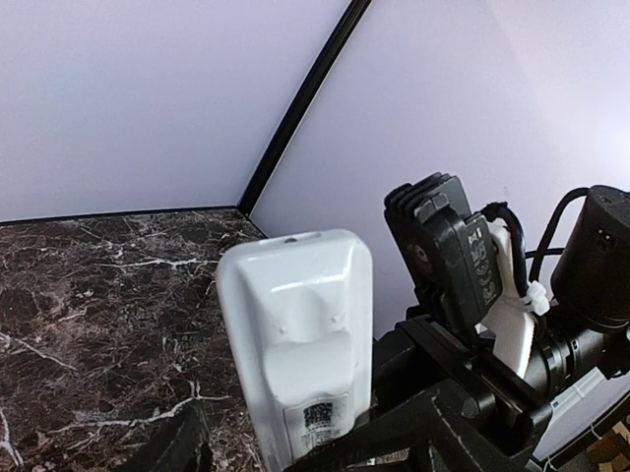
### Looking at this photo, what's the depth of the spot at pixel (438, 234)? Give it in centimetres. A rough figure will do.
10

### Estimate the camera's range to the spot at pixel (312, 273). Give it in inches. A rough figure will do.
4

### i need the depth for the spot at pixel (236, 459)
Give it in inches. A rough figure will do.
13

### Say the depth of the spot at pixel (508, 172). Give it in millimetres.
561

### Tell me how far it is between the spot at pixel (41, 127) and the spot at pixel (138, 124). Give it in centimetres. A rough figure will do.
18

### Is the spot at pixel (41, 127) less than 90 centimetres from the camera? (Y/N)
Y

